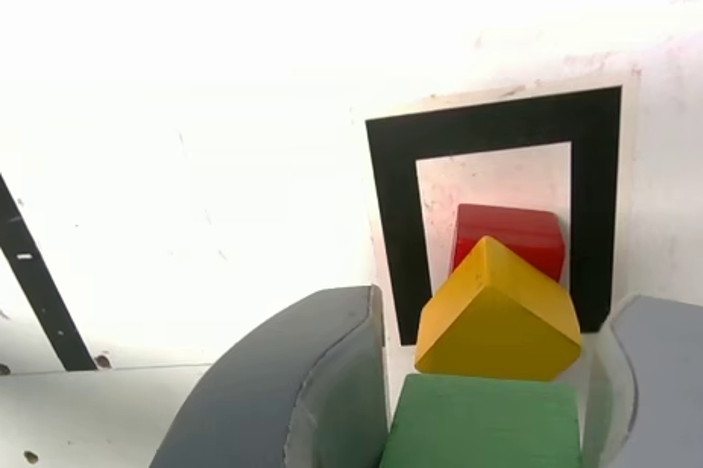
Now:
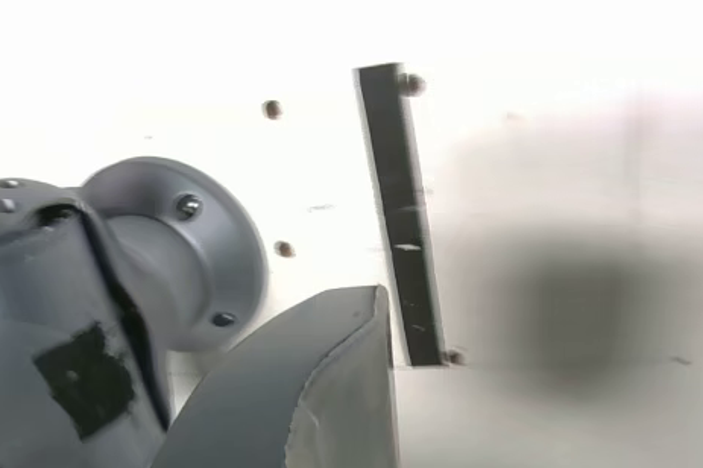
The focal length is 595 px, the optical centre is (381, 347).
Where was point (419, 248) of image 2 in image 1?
[32, 257]
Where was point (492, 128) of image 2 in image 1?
[58, 141]
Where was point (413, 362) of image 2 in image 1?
[67, 367]
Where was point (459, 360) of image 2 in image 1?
[105, 363]
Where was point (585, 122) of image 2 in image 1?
[137, 134]
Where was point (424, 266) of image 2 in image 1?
[44, 274]
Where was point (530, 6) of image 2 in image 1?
[50, 23]
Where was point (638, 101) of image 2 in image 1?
[176, 114]
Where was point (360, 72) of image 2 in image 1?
out of view
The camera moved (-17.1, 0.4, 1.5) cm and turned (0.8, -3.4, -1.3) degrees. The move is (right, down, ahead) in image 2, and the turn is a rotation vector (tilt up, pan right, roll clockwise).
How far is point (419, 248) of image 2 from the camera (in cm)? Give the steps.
Same point in image 1: (32, 257)
Lens distortion: small
Without the rotation = (32, 257) rotated by (-0.8, 3.4, 1.3) degrees = (80, 261)
Parallax in x = 80 - 419 = -339 px
Pixels from centre = 80 - 381 = -301 px
Depth = (focal length × move right - pixels from centre × move ahead) / parallax = (595 × (-17.1) - (-301) × 1.5) / (-339) = (-10174.5 - (-451.5)) / (-339) = -9723 / (-339) = 28.7 cm
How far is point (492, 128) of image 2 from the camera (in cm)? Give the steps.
Same point in image 1: (58, 141)
Lens distortion: small
Without the rotation = (58, 141) rotated by (-0.8, 3.4, 1.3) degrees = (108, 150)
Parallax in x = 108 - 492 = -384 px
Pixels from centre = 108 - 381 = -273 px
Depth = (focal length × move right - pixels from centre × move ahead) / parallax = (595 × (-17.1) - (-273) × 1.5) / (-384) = (-10174.5 - (-409.5)) / (-384) = -9765 / (-384) = 25.4 cm
